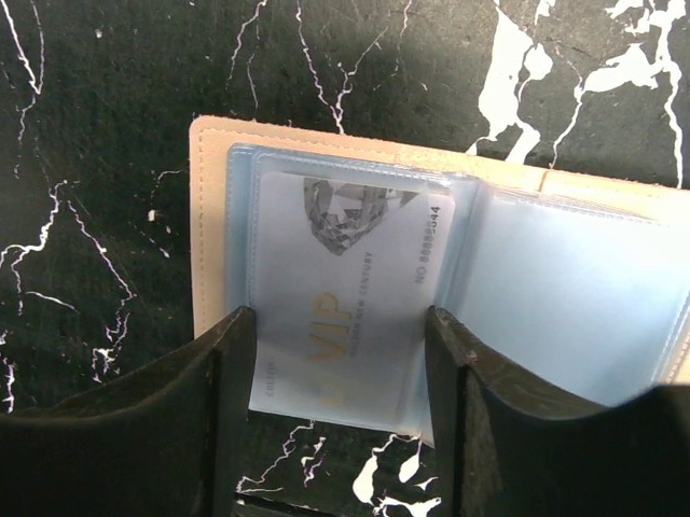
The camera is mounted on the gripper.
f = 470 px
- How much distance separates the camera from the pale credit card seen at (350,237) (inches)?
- 5.3 in
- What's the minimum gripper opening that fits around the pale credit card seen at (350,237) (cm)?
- 5.4 cm
